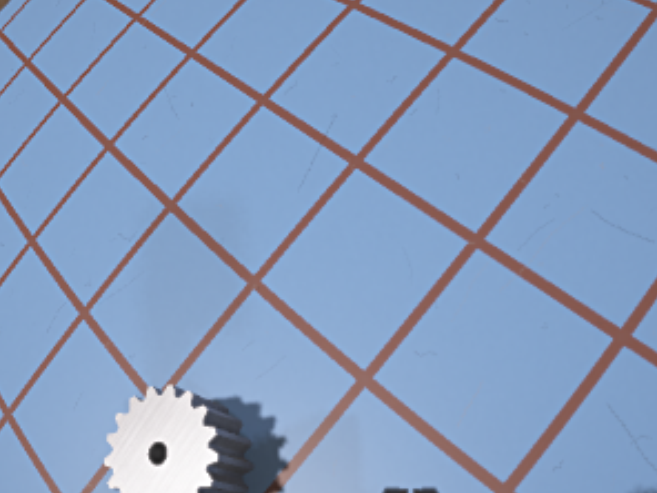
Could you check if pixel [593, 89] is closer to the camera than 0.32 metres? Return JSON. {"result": true}
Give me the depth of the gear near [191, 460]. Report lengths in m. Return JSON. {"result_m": 0.215}
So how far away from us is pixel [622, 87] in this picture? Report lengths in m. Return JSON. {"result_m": 0.232}
